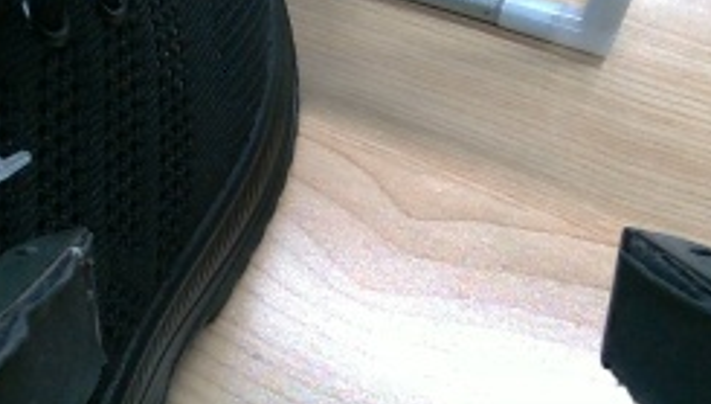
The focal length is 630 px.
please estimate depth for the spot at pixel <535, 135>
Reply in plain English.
I'd estimate 7.6 inches.
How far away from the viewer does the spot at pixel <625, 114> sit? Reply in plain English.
Roughly 7.8 inches.
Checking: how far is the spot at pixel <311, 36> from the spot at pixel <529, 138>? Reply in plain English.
Estimated: 3.1 inches.
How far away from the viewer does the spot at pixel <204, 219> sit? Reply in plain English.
I'd say 5.4 inches.
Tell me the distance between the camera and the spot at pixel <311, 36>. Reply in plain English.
8.5 inches from the camera.
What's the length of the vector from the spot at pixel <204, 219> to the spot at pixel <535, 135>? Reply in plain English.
Around 4.2 inches.
